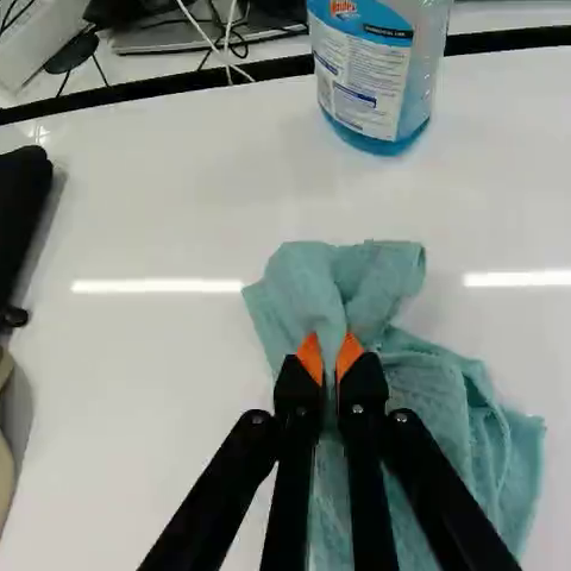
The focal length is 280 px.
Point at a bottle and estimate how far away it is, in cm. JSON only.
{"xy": [378, 48], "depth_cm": 18.9}
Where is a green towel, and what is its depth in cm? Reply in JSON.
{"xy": [328, 290], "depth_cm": 15.8}
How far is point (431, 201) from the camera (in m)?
0.25
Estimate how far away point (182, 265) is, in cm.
26.2
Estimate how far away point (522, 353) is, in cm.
20.1
